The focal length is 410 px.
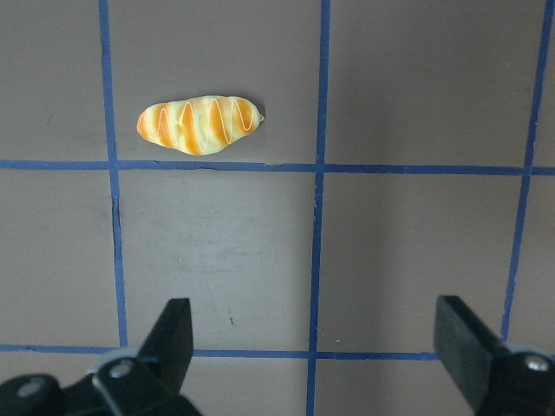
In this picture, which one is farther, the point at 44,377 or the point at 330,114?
the point at 330,114

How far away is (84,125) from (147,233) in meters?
0.14

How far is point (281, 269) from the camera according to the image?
0.50 meters

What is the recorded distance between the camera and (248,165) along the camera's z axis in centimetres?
47.1

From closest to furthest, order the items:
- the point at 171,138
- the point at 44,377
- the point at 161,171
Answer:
1. the point at 44,377
2. the point at 171,138
3. the point at 161,171

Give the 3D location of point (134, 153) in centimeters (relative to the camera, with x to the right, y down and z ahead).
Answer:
(-17.3, -6.1, 46.9)

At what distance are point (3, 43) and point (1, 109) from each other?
0.237 feet

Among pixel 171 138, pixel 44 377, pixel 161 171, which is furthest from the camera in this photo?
pixel 161 171

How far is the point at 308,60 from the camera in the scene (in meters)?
0.45

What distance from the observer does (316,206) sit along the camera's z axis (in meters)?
0.48

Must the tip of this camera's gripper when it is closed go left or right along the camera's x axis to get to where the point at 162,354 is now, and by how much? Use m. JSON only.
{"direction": "left", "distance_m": 0.044}

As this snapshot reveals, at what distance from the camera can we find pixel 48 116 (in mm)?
461

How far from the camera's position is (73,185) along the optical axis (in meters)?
0.48

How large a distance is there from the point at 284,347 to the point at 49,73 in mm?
425

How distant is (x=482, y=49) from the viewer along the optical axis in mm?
443

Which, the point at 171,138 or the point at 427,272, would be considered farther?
the point at 427,272

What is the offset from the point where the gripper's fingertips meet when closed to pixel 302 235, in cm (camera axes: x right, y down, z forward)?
(0.9, -0.4, 32.8)

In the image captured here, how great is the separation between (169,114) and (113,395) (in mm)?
377

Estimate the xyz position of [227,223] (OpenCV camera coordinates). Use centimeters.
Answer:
(-6.8, 2.0, 48.5)

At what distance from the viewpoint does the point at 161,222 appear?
1.591 feet

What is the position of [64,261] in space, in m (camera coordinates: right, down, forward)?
(-0.270, 0.067, 0.496)

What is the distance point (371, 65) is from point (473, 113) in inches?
5.06

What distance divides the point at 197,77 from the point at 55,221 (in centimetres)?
24.2

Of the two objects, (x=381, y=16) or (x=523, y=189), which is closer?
(x=381, y=16)

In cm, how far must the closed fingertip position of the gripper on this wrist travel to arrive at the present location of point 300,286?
34.6

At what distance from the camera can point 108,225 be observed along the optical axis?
0.49 meters

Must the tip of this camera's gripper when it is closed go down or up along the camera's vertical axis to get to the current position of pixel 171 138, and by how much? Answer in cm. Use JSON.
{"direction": "up", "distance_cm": 11.2}
